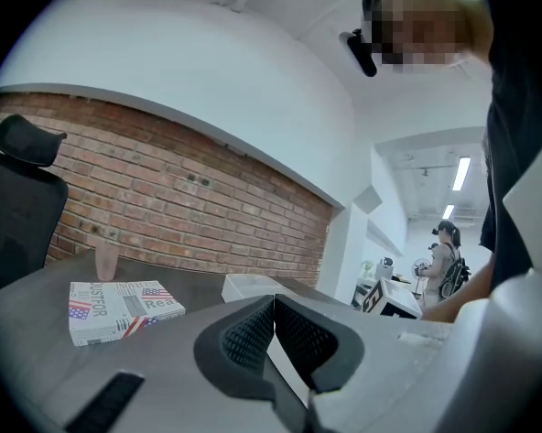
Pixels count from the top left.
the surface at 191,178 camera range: 24.7 inches
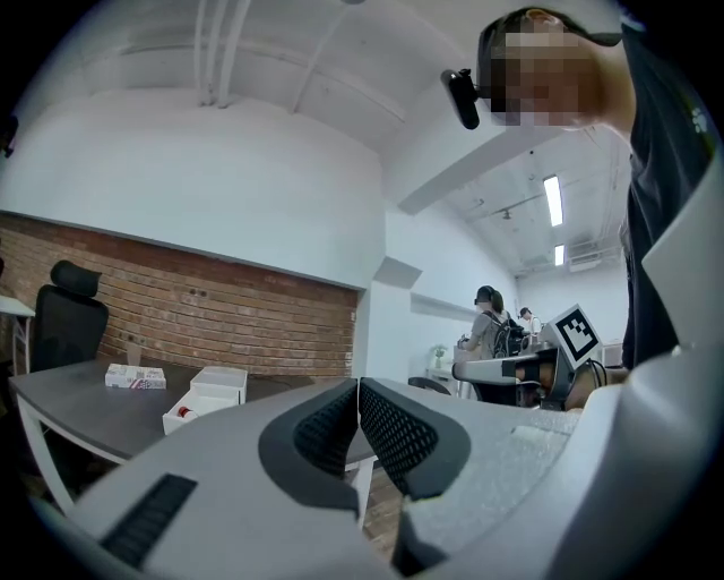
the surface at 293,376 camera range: 40.2 inches
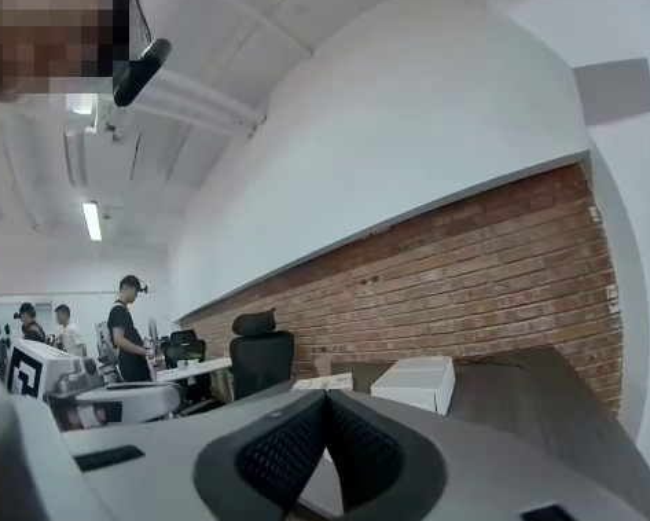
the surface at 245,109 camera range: 63.1 inches
